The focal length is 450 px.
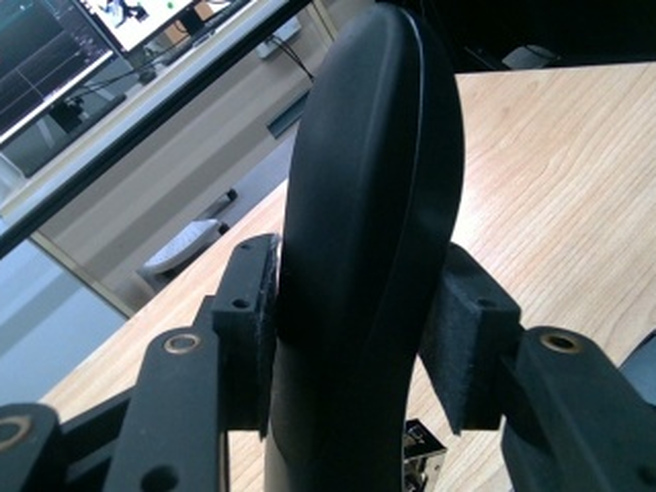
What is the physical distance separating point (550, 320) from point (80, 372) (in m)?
0.53

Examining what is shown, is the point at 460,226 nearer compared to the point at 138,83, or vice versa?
the point at 460,226

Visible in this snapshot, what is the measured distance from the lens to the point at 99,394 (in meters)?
0.48

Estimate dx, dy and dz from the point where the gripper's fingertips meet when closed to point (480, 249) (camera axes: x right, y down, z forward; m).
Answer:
(0.110, -0.005, 0.221)

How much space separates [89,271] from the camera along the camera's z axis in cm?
142.4

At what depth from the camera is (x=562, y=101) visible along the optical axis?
41.1 cm

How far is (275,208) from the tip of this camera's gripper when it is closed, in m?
0.47

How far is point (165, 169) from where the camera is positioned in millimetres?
1472

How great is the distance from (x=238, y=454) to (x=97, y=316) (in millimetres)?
1315

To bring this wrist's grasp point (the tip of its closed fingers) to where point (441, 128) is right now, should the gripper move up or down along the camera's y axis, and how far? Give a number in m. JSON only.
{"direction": "up", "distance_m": 0.027}

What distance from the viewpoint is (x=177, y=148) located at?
147.6 cm

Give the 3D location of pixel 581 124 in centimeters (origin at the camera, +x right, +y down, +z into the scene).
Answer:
(20.5, -9.9, 37.5)

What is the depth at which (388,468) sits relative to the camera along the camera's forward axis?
9.1 centimetres

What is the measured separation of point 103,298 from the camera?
1438 millimetres

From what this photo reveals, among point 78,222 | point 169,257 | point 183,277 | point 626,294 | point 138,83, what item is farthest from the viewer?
point 169,257

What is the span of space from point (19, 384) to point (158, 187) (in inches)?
30.40

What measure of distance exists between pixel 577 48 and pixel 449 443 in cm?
134.1

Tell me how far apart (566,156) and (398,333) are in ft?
1.10

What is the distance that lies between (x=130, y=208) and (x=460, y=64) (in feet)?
3.77

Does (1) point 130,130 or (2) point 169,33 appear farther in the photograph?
(2) point 169,33

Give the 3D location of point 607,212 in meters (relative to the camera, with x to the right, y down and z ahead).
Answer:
(0.181, -0.022, 0.300)

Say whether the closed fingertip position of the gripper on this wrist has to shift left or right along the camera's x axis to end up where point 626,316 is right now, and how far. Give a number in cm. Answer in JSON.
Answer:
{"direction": "right", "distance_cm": 15.6}

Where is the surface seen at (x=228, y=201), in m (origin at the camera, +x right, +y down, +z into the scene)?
(-0.519, -0.229, 2.281)

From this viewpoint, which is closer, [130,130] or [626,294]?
[626,294]

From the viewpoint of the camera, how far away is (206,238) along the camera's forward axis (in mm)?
2006

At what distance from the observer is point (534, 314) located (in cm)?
27.5

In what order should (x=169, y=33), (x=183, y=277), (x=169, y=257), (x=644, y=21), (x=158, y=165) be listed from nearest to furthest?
1. (x=183, y=277)
2. (x=644, y=21)
3. (x=158, y=165)
4. (x=169, y=33)
5. (x=169, y=257)
